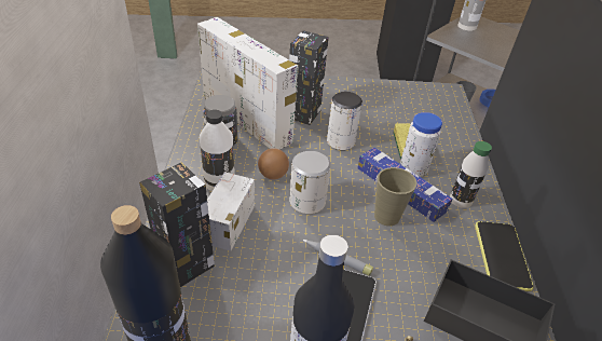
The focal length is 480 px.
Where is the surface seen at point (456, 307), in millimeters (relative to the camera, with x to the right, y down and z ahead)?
(265, 234, 829)

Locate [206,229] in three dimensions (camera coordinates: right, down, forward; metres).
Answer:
(-0.156, 0.097, 0.786)

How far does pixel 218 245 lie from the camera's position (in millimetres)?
890

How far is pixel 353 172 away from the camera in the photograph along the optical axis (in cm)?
107.8

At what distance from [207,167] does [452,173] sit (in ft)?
1.771

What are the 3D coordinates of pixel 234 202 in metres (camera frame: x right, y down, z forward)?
(-0.122, 0.059, 0.882)

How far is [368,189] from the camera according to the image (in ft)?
3.411

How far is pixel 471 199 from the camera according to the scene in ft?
3.284

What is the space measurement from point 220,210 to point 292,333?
0.303 metres

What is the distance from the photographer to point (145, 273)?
1.802 feet

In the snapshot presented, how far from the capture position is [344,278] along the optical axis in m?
0.851

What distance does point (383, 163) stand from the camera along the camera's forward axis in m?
1.046

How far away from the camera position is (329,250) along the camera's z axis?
52.3 cm

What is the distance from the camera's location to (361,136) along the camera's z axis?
1177 millimetres
